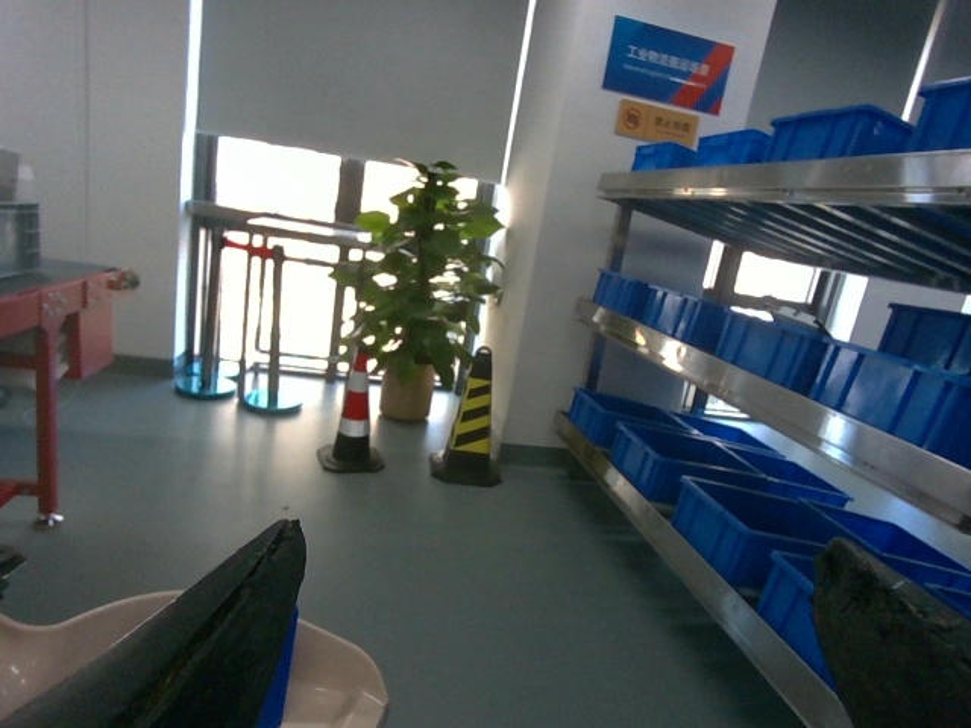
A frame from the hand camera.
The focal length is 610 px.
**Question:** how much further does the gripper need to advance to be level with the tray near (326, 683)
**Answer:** 147 millimetres

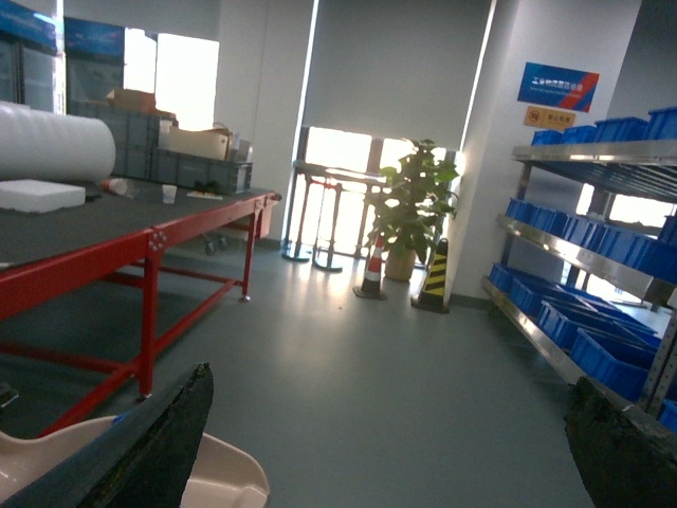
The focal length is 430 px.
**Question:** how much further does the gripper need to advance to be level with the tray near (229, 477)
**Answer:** 152 millimetres

